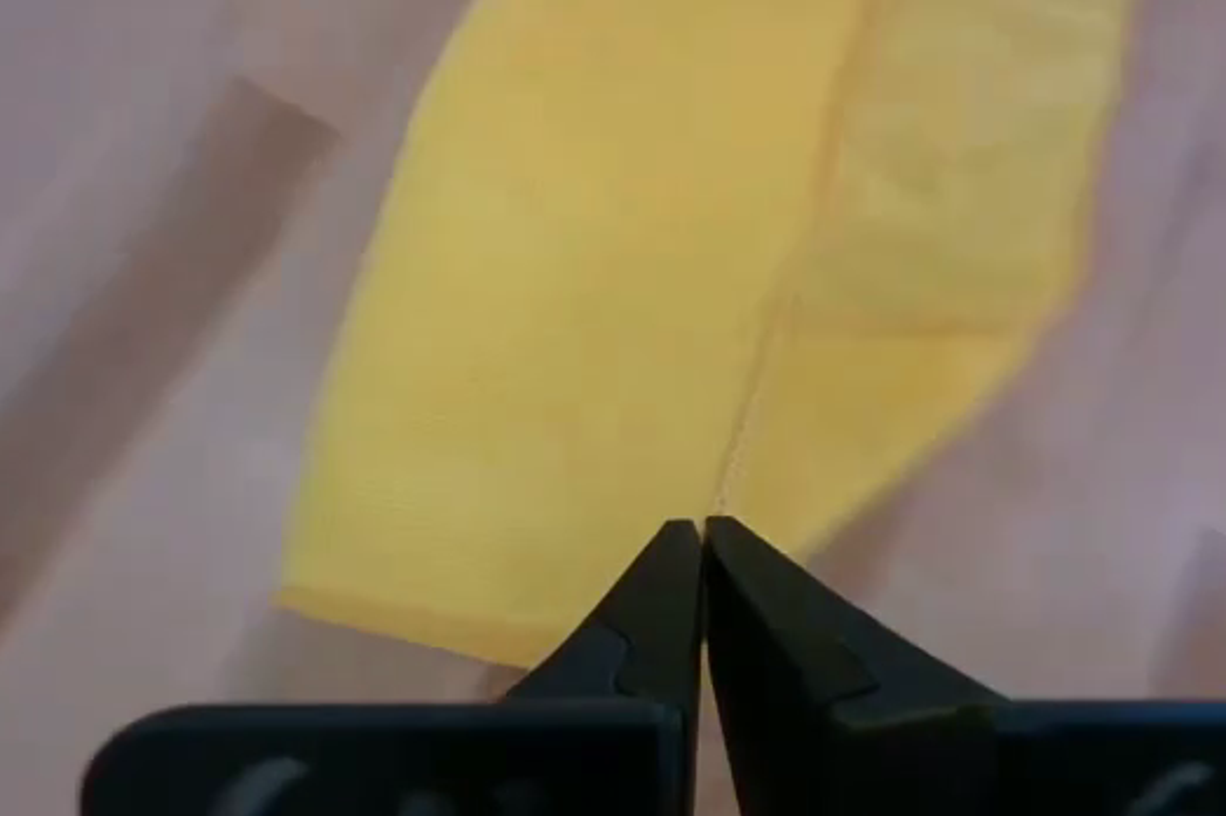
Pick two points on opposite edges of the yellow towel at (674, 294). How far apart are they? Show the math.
Actual span ≈ 17.9 cm
Edges: (379, 226), (1009, 372)
Span in pixels = √((1009 − 379)² + (372 − 226)²) = 647 px
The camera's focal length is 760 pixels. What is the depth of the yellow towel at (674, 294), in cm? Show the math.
Distance = focal length × actual span ÷ span in pixels = 760 × 17.9 ÷ 647 = 21.0 cm
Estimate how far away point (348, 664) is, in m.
0.171
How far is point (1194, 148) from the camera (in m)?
0.249
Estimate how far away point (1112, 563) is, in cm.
21.6
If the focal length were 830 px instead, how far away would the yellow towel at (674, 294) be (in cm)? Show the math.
Distance = focal length × actual span ÷ span in pixels = 830 × 17.9 ÷ 647 = 23.0 cm
